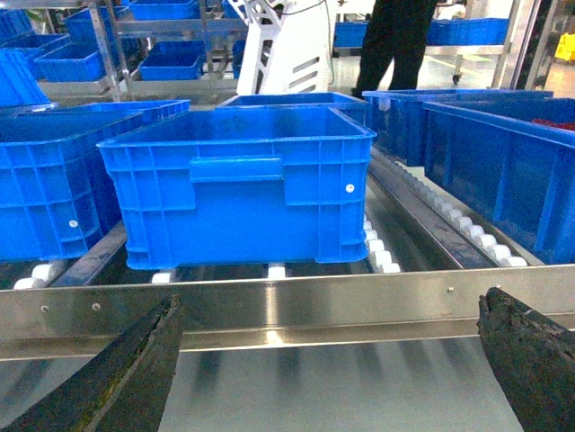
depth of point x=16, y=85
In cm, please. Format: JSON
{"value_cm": 106.0}
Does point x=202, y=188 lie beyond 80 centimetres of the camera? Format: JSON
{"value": false}
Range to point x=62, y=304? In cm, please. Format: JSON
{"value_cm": 41.2}
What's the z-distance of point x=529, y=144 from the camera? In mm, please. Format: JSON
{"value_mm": 490}
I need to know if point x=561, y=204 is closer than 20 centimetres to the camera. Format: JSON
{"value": false}
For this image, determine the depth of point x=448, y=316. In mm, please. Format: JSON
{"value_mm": 449}
